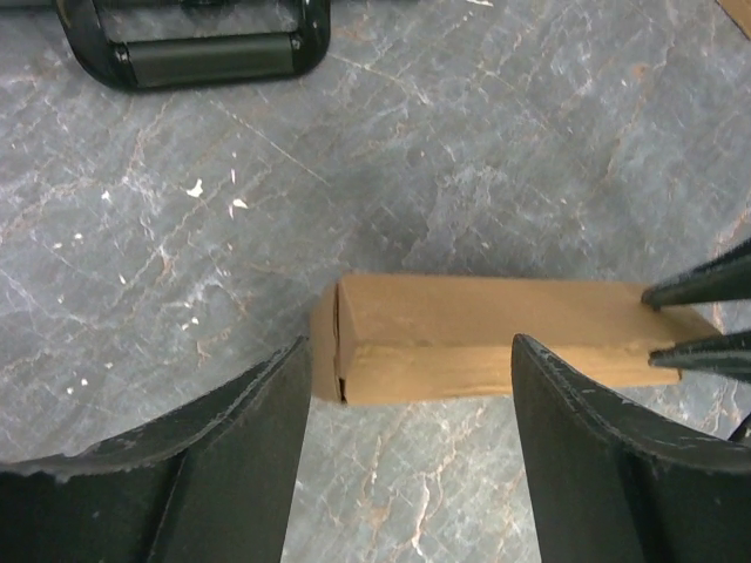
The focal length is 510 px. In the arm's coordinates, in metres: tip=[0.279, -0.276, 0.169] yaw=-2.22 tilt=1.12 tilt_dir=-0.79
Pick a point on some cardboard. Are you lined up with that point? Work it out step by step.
Cardboard: at (413, 333)
Going straight down, the gripper lands at: (382, 354)
Error right in the image ≈ 0.012 m
Error up in the image ≈ 0.008 m
Image right, in the arm's axes = (cos(yaw), sin(yaw)) = (cos(-2.22), sin(-2.22)) = (-0.605, -0.797)
Image up, in the arm's axes = (-sin(yaw), cos(yaw)) = (0.797, -0.605)
Move = error right × image right + error up × image up = 0.012 × (-0.605, -0.797) + 0.008 × (0.797, -0.605) = (-0.001, -0.014) m
New position = tip + move = (0.279, -0.276) + (-0.001, -0.014) = (0.278, -0.290) m
Length of the move = √((-0.001)² + (-0.014)²) = 0.014 m
Lined up (within 0.02 m)? 0.014 < 0.02, so yes
